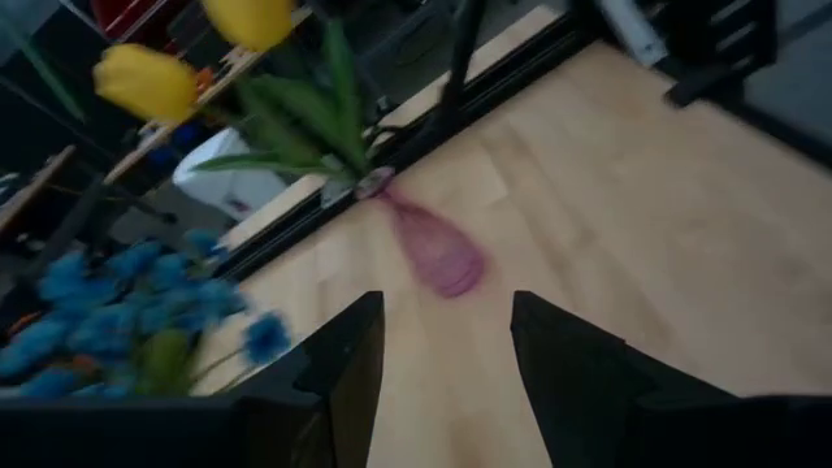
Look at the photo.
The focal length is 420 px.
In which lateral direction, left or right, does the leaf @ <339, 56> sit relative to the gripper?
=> Left.
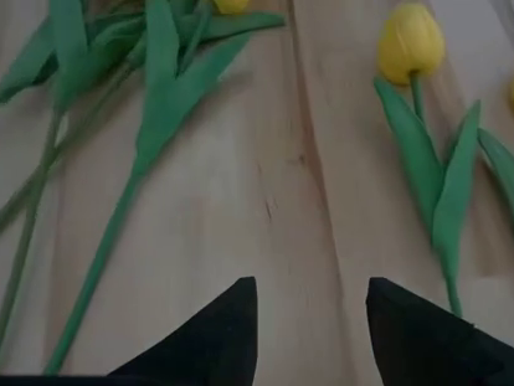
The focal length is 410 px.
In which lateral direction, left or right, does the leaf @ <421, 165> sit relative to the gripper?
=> Right.
